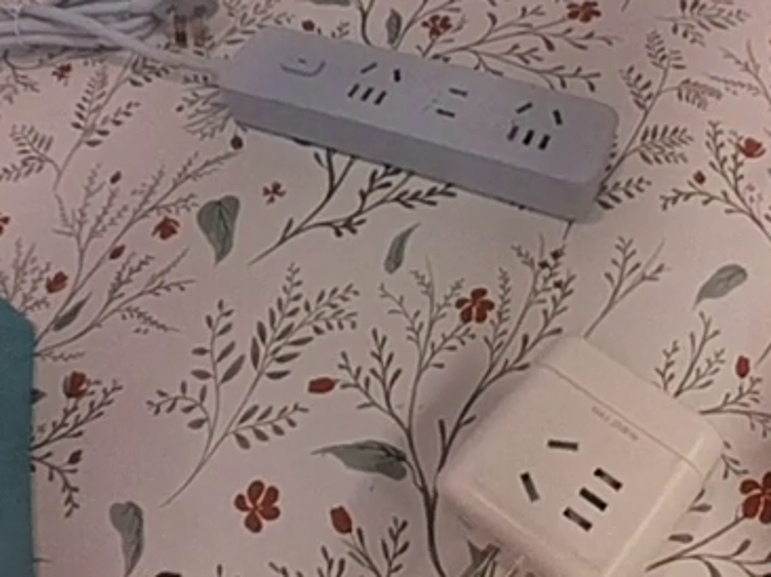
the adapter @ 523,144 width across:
5 centimeters.
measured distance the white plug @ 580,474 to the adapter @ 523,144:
14 centimeters.
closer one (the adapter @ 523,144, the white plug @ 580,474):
The white plug.
